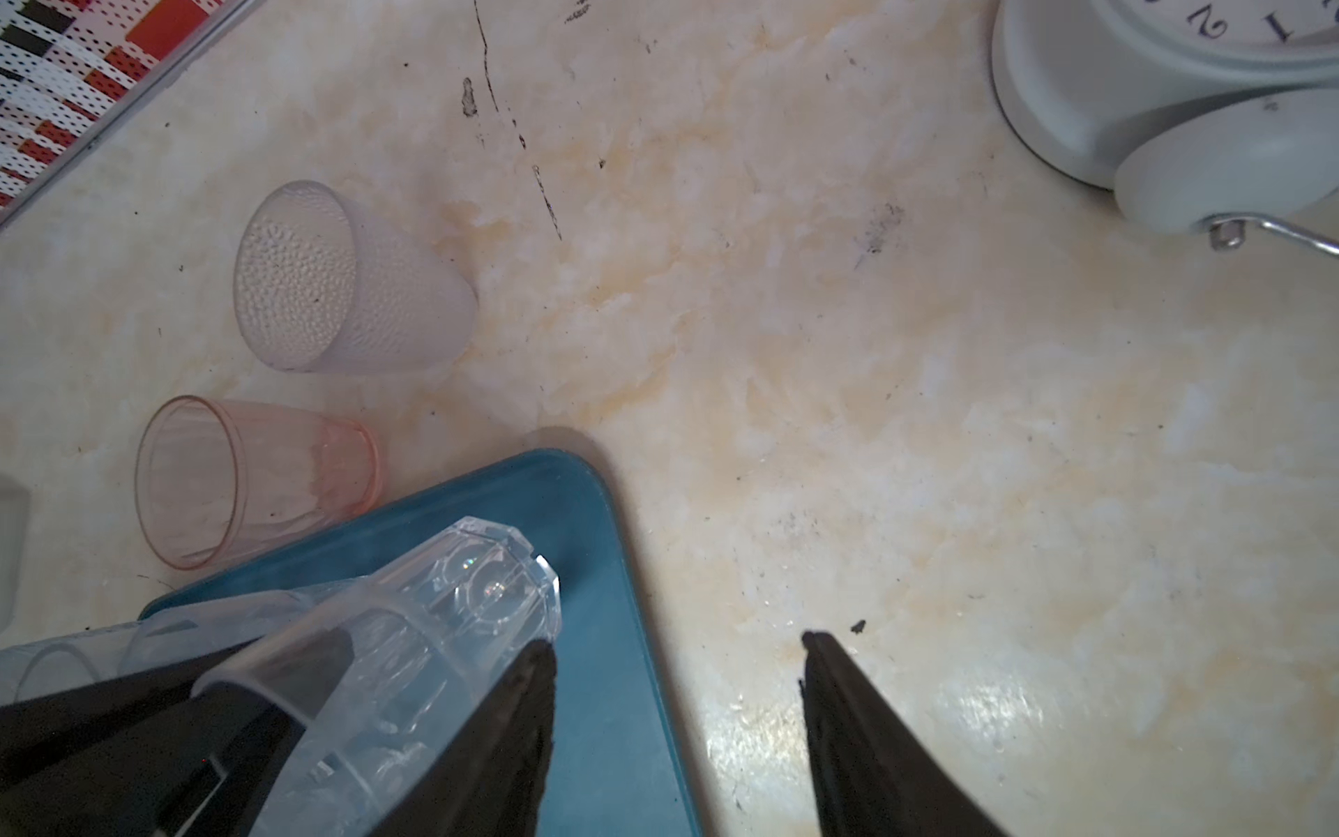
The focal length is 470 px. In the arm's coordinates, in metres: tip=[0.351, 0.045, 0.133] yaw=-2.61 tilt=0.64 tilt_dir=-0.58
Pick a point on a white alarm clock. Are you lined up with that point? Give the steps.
White alarm clock: pixel (1174, 100)
Where the gripper would land if lowered vertically: (760, 563)
Error right in the image ≈ 0.130 m
Error up in the image ≈ 0.142 m
Image right, in the arm's axes = (cos(yaw), sin(yaw)) = (cos(-2.61), sin(-2.61)) = (-0.862, -0.507)
Image up, in the arm's axes = (-sin(yaw), cos(yaw)) = (0.507, -0.862)
Move = error right * image right + error up * image up = 0.130 * (-0.862, -0.507) + 0.142 * (0.507, -0.862) = (-0.040, -0.188) m
Target = tip + move = (0.351, 0.045) + (-0.040, -0.188) = (0.311, -0.143) m
Distance to move = sqrt((-0.040)^2 + (-0.188)^2) = 0.192 m
Lined up (within 0.02 m)? 0.192 >= 0.02, so no
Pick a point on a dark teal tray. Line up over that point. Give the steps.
Dark teal tray: pixel (616, 771)
Where the gripper would land if lowered vertically: (760, 563)
Error right in the image ≈ -0.069 m
Error up in the image ≈ -0.095 m
Image right, in the arm's axes = (cos(yaw), sin(yaw)) = (cos(-2.61), sin(-2.61)) = (-0.862, -0.507)
Image up, in the arm's axes = (-sin(yaw), cos(yaw)) = (0.507, -0.862)
Move = error right * image right + error up * image up = -0.069 * (-0.862, -0.507) + (-0.095) * (0.507, -0.862) = (0.011, 0.117) m
Target = tip + move = (0.351, 0.045) + (0.011, 0.117) = (0.362, 0.162) m
Distance to move = sqrt(0.011^2 + 0.117^2) = 0.118 m
Lined up before moving (within 0.02 m)? 0.118 >= 0.02, so no
